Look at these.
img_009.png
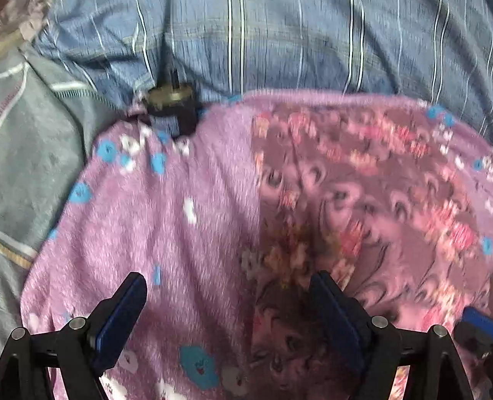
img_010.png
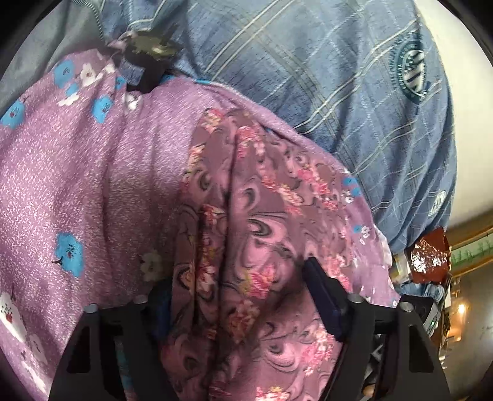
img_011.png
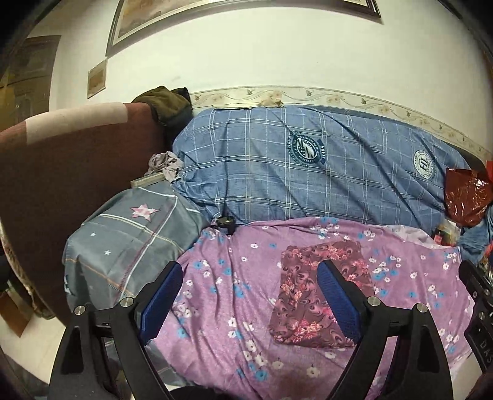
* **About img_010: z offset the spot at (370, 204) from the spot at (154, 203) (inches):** 10.3
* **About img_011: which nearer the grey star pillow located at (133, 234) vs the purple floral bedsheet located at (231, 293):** purple floral bedsheet
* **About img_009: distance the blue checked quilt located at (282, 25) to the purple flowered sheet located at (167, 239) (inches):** 10.8
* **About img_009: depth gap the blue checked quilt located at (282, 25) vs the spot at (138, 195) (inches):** 1.8
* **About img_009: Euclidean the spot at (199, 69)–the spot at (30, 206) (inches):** 9.9
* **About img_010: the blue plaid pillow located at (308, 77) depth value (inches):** 7.8
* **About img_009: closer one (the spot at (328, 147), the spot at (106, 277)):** spot at (106, 277)
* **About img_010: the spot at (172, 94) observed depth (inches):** 6.9
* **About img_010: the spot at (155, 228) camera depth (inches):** 4.6
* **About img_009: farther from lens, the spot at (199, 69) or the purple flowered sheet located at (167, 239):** spot at (199, 69)
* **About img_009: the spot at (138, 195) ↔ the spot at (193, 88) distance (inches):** 6.9
